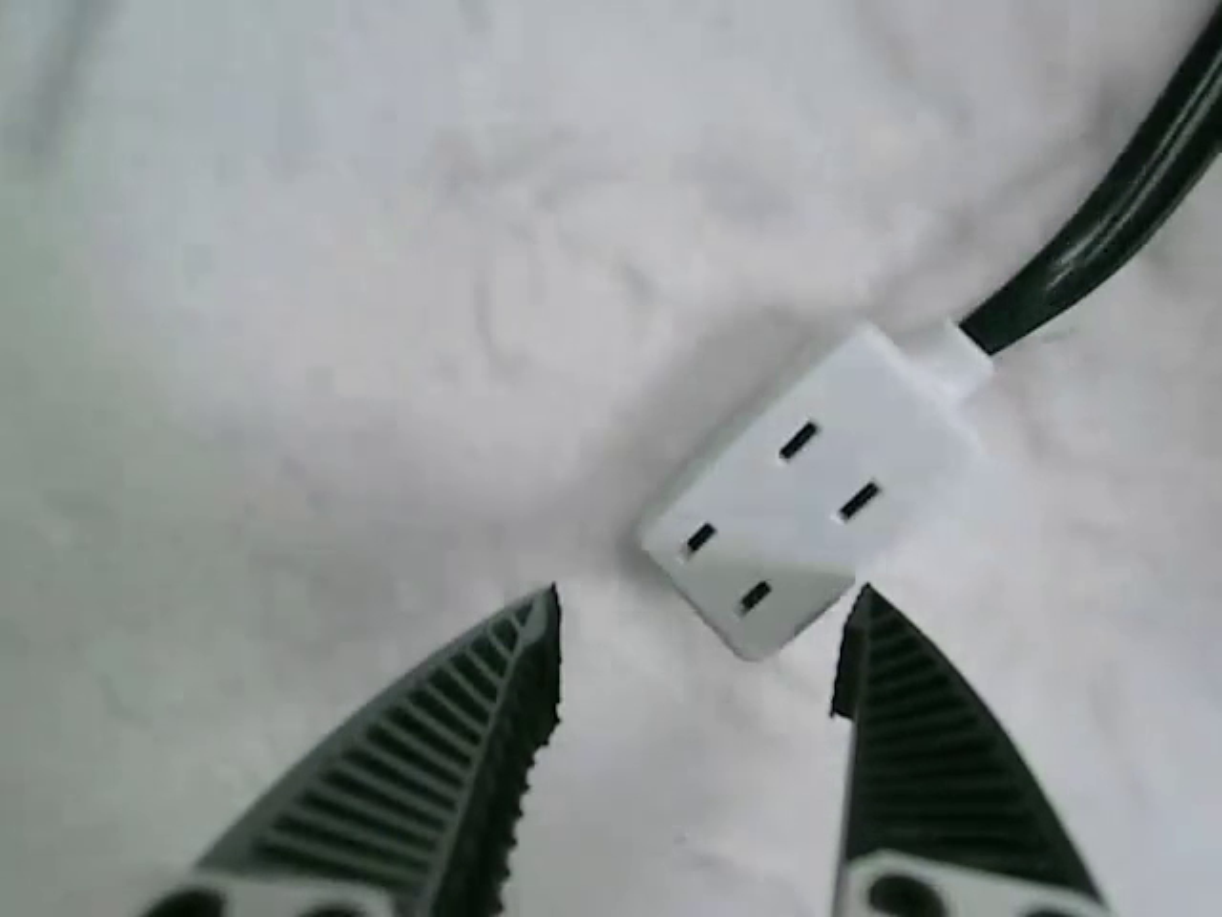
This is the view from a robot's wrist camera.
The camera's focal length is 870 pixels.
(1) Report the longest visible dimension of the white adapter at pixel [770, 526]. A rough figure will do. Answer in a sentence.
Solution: End to end, the white adapter at pixel [770, 526] spans about 59 millimeters.
